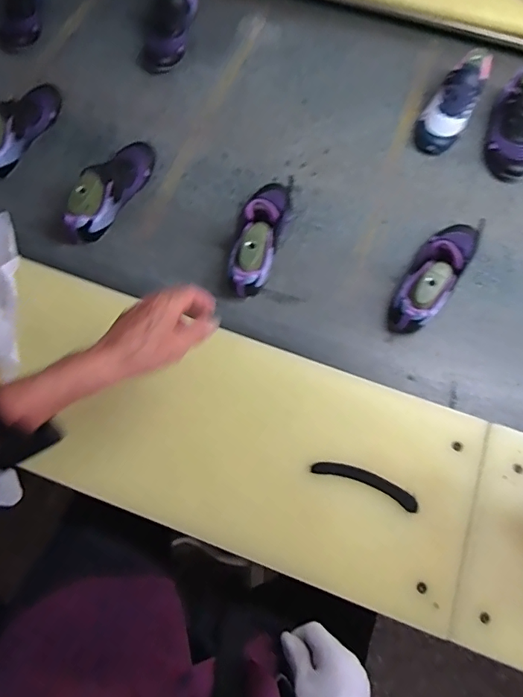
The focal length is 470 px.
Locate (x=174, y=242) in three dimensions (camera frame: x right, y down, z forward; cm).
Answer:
(-14.5, -17.8, 77.8)

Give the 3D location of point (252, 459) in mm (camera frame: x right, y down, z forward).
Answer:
(-11, 139, 579)

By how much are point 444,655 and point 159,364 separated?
1.167m

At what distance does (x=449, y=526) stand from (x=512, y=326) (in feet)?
1.136

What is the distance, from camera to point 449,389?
27.24 inches

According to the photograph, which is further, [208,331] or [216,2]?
[216,2]

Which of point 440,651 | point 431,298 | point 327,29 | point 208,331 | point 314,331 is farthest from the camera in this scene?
point 440,651

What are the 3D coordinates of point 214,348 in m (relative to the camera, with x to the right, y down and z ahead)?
(-0.063, 0.000, 0.623)

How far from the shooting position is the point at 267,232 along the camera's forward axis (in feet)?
2.309

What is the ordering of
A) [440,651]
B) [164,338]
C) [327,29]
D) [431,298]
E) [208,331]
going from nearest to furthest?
1. [164,338]
2. [208,331]
3. [431,298]
4. [327,29]
5. [440,651]

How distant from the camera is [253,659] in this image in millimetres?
518

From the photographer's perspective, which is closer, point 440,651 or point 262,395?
point 262,395

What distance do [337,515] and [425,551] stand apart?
0.366 ft

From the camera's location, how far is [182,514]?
22.33 inches

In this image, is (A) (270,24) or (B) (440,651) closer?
(A) (270,24)

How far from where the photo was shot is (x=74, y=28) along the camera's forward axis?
93.6 cm

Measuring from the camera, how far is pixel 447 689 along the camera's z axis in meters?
1.147

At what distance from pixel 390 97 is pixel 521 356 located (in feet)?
1.800

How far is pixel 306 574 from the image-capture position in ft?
1.855

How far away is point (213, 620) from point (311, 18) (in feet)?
3.642

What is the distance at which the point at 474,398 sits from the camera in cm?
68.4

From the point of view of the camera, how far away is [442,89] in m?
0.843

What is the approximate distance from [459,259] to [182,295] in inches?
16.01
